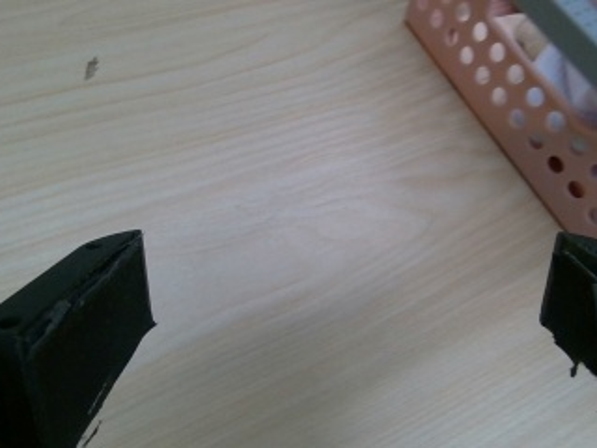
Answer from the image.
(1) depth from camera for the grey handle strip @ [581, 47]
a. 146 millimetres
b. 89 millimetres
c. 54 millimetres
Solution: a
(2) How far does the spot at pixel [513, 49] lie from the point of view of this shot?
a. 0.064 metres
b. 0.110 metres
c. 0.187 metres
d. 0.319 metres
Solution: c
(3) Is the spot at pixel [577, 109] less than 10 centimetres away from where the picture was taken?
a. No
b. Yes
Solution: a
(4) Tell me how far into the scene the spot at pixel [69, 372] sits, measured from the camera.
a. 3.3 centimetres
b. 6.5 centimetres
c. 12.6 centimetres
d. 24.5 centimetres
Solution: b
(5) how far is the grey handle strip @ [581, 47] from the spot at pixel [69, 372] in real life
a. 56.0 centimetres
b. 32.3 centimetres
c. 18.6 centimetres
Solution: c
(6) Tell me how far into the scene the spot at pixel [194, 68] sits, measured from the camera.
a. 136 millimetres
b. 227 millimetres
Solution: b
